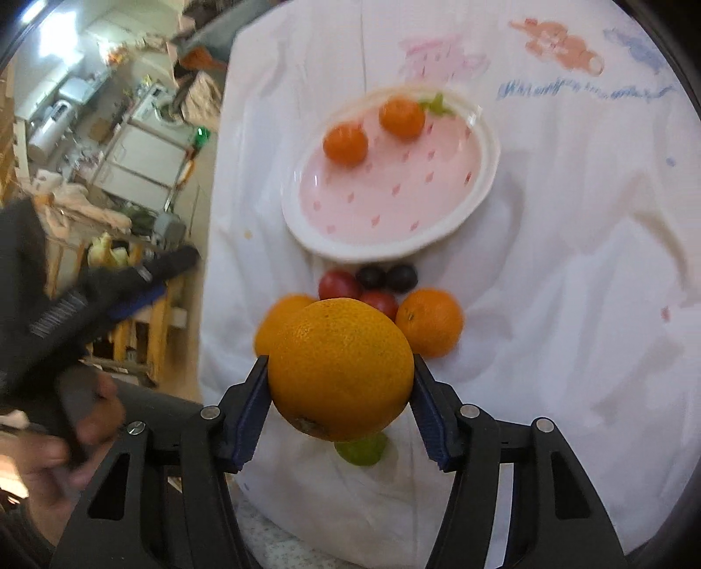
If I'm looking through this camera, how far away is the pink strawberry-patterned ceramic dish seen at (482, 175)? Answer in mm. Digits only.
158
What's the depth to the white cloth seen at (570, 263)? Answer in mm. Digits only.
123
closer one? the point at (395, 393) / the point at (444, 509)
point at (395, 393)
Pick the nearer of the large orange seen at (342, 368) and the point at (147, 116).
large orange seen at (342, 368)
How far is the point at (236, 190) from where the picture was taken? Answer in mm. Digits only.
291
